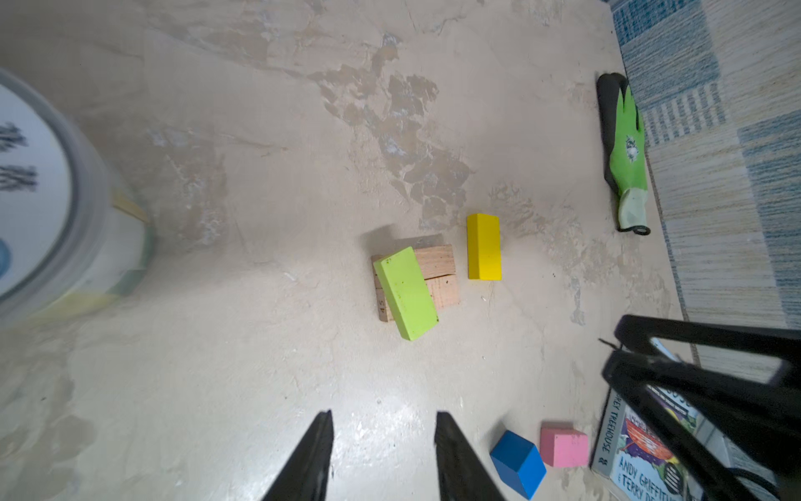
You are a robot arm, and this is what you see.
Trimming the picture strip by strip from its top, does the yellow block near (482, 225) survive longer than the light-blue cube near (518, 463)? no
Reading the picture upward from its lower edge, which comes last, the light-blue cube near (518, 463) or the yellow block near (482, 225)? the yellow block
